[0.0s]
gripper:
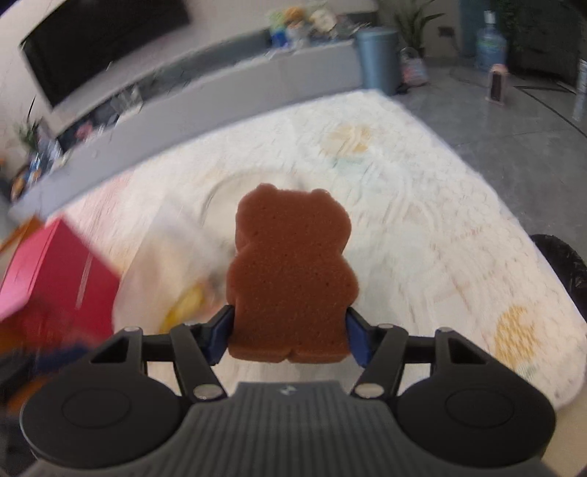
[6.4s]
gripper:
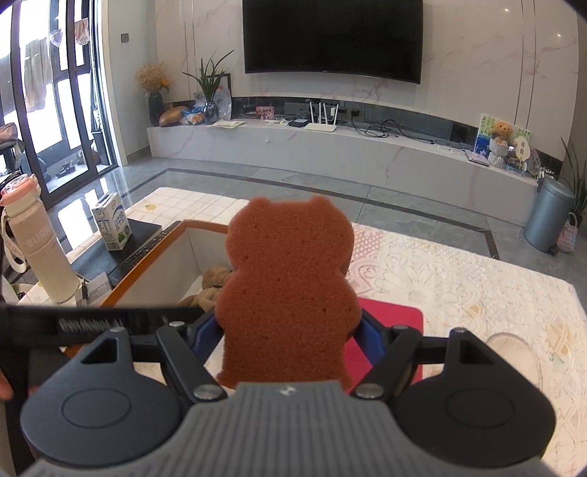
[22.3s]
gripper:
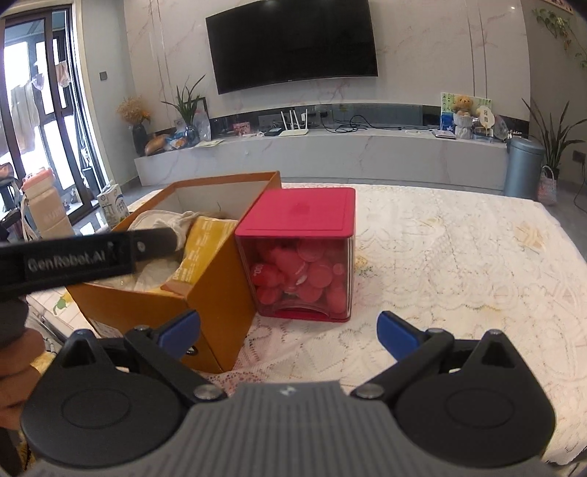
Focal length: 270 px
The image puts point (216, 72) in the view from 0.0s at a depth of 1.405 m.
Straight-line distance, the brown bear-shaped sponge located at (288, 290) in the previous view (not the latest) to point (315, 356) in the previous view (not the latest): 0.030 m.
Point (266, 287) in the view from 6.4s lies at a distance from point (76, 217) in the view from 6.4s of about 2.095 m.
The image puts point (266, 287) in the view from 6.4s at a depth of 0.118 m.
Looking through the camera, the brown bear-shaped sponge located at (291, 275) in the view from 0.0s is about 0.119 m away.
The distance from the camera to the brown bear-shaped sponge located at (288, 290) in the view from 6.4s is 0.116 m.
